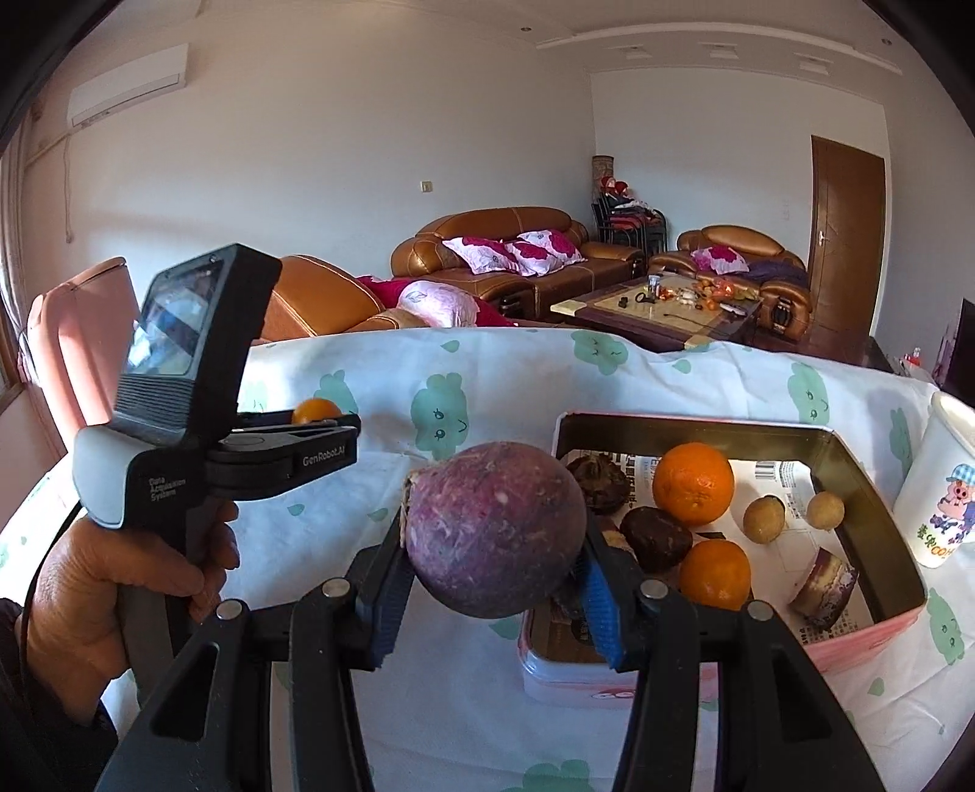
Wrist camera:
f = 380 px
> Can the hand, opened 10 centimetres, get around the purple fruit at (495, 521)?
yep
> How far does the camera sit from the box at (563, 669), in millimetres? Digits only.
95
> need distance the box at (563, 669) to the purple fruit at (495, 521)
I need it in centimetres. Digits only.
6.0
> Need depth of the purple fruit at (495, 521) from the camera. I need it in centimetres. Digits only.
8.1
